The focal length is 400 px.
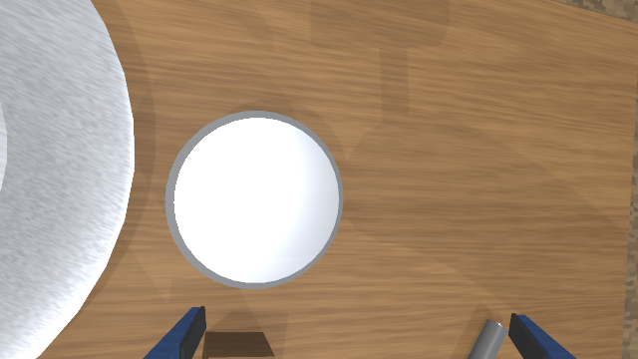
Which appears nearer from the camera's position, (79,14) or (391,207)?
(79,14)

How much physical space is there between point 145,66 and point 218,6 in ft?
0.165

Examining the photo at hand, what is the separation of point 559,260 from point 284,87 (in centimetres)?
23.4

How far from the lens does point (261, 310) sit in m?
0.222

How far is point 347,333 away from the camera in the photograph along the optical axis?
239 mm

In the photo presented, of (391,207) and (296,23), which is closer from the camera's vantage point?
(296,23)

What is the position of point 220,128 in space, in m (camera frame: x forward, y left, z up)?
(0.180, 0.044, 0.023)

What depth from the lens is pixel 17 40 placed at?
0.176 m

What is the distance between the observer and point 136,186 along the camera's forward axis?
20.1cm

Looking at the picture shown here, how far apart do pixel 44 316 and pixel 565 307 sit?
326mm

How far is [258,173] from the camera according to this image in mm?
186

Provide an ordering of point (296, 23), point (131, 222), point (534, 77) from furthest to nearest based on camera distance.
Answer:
point (534, 77) > point (296, 23) > point (131, 222)

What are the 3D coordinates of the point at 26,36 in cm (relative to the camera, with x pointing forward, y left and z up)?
(17.6, 12.9, 6.3)

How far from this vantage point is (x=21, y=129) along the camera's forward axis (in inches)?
7.10

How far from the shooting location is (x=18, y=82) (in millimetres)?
179

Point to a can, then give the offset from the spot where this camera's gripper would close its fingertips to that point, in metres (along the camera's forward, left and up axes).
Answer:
[253, 199], offset (0.053, 0.043, 0.037)

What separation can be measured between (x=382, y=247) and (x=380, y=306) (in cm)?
3.6

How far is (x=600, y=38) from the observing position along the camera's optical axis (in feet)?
0.987
